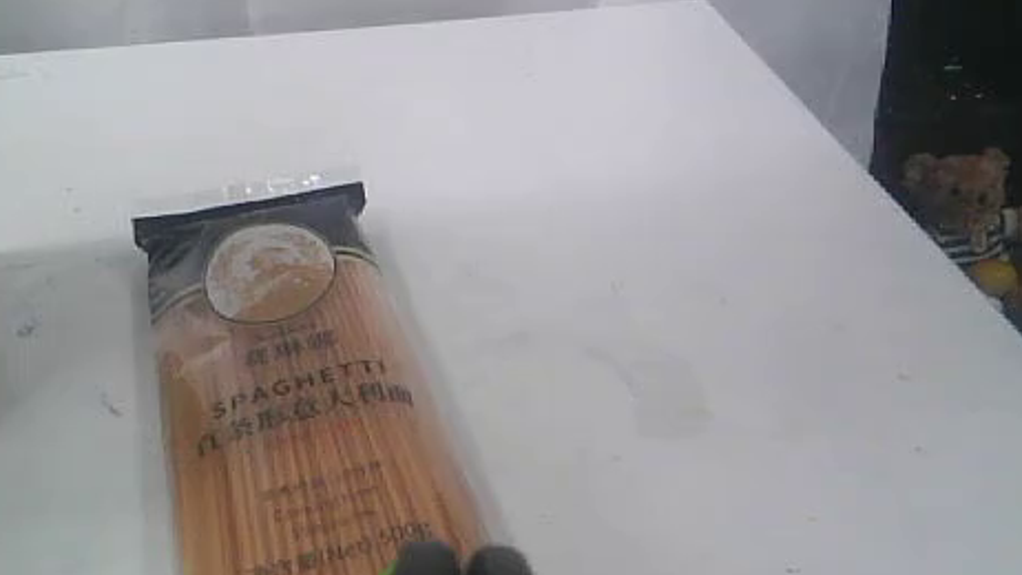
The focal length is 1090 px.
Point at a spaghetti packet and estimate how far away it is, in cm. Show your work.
Location: (290, 452)
Edge pixels: (176, 503), (459, 471)
Size in the image = sqrt((459 - 176)^2 + (503 - 471)^2) = 285 px
Real size ≈ 8.8 cm
Distance from the camera = focal length * real size / size in the image = 1090 * 8.8 / 285 = 33.7 cm
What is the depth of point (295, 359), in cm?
37.3
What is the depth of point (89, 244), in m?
0.499
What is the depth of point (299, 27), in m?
0.790
